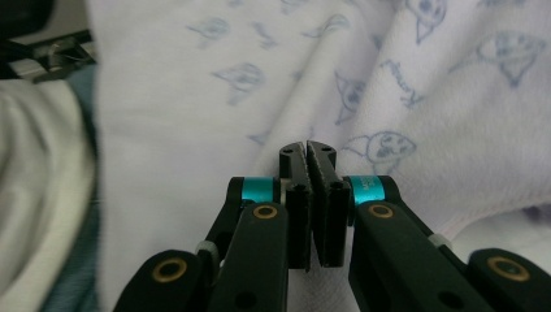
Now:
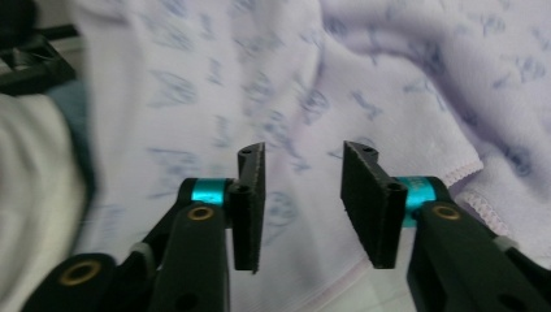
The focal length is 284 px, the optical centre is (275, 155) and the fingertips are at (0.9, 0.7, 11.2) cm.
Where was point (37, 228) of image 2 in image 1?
[47, 205]
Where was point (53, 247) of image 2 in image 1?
[65, 225]
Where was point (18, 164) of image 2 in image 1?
[32, 143]
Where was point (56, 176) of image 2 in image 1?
[68, 154]
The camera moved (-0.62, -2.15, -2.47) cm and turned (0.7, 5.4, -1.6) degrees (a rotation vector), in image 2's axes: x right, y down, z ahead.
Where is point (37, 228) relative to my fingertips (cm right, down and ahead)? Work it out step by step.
Match in image 1: (47, 205)
Lens distortion: small
Corrected for the turn = (47, 205) rotated by (-0.7, -5.4, 1.6) degrees = (-3, 206)
Disparity in x = -3 − 37 = -40 px
Pixels from centre = -3 − 275 = -278 px
Depth = (focal length × move right − pixels from centre × move ahead) / disparity = (284 × (-0.62) − (-278) × (-2.47)) / (-40) = (-176.08 − 686.66) / (-40) = -862.74 / (-40) = 21.6 cm
Right of the camera ≈ -18.3 cm
Down from the camera ≈ 5.6 cm
Offset = (right, down, depth) − fingertips = (-18.3, 5.6, 21.6) − (0.9, 0.7, 11.2) = (-19.2, 4.9, 10.4) cm
Would closing now pinch that exact spot? no
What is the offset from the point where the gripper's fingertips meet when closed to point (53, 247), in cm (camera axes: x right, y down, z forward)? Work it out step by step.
Match in image 1: (65, 225)
Lens distortion: small
Corrected for the turn = (65, 225) rotated by (-0.7, -5.4, 1.6) degrees = (17, 228)
Disparity in x = 17 − 53 = -36 px
Pixels from centre = 17 − 275 = -258 px
Depth = (focal length × move right − pixels from centre × move ahead) / disparity = (284 × (-0.62) − (-258) × (-2.47)) / (-36) = (-176.08 − 637.26) / (-36) = -813.34 / (-36) = 22.6 cm
Right of the camera ≈ -17.8 cm
Down from the camera ≈ 7.4 cm
Offset = (right, down, depth) − fingertips = (-17.8, 7.4, 22.6) − (0.9, 0.7, 11.2) = (-18.7, 6.7, 11.4) cm
Would closing now pinch that exact spot? no
